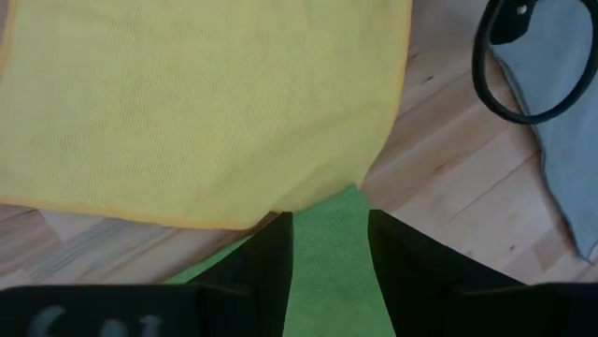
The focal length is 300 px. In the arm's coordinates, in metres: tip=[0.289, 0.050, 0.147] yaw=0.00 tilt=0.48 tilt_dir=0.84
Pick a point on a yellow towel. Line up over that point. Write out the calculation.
Yellow towel: at (198, 111)
Going straight down, the gripper lands at: (255, 195)
Gap right in the picture ≈ -0.046 m
Gap up in the picture ≈ 0.068 m
Picture right, in the arm's axes = (cos(yaw), sin(yaw)) = (cos(0.00), sin(0.00)) = (1.000, 0.000)
Picture up, in the arm's axes = (-sin(yaw), cos(yaw)) = (0.000, 1.000)
Move = gap right × picture right + gap up × picture up = -0.046 × (1.000, 0.000) + 0.068 × (0.000, 1.000) = (-0.046, 0.068) m
New position = tip + move = (0.289, 0.050) + (-0.046, 0.068) = (0.243, 0.118) m
Length of the move = √((-0.046)² + 0.068²) = 0.082 m
Lined up to begin with (within 0.02 m)? 0.082 ≥ 0.02, so no
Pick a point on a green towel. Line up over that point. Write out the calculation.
Green towel: at (337, 308)
Going straight down, the gripper lands at: (255, 195)
Gap right in the picture ≈ 0.075 m
Gap up in the picture ≈ -0.105 m
Picture right, in the arm's axes = (cos(yaw), sin(yaw)) = (cos(0.00), sin(0.00)) = (1.000, 0.000)
Picture up, in the arm's axes = (-sin(yaw), cos(yaw)) = (0.000, 1.000)
Move = gap right × picture right + gap up × picture up = 0.075 × (1.000, 0.000) + (-0.105) × (0.000, 1.000) = (0.075, -0.105) m
New position = tip + move = (0.289, 0.050) + (0.075, -0.105) = (0.364, -0.055) m
Length of the move = √(0.075² + (-0.105)²) = 0.129 m
Lined up to begin with (within 0.02 m)? 0.129 ≥ 0.02, so no
